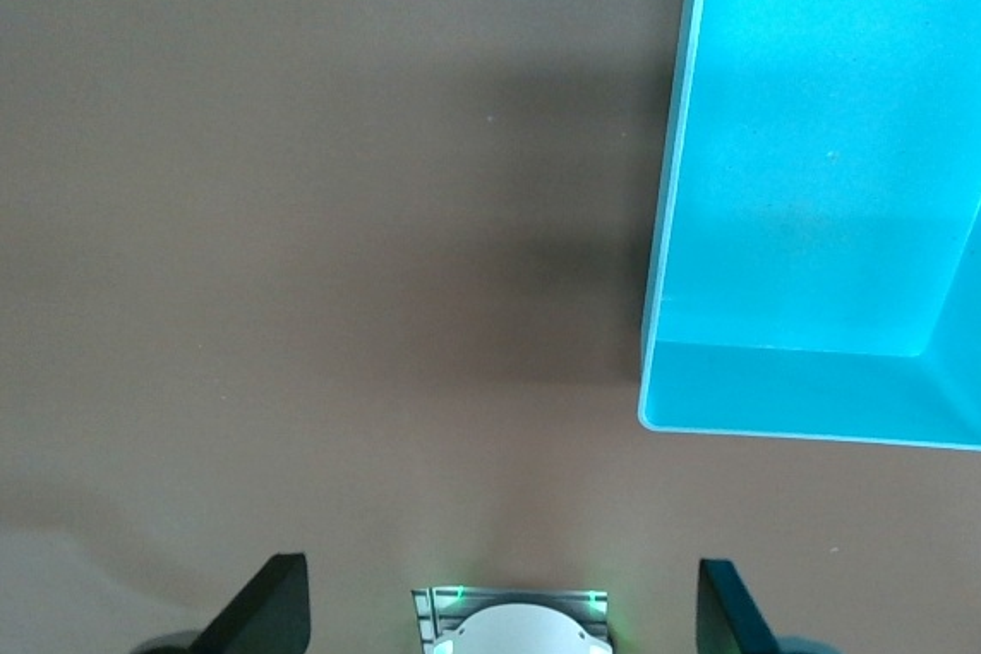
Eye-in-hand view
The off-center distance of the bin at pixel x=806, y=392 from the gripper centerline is 19.3 cm to the right.
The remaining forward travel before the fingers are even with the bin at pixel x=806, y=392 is 30.2 cm.
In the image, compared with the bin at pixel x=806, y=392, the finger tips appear lower.
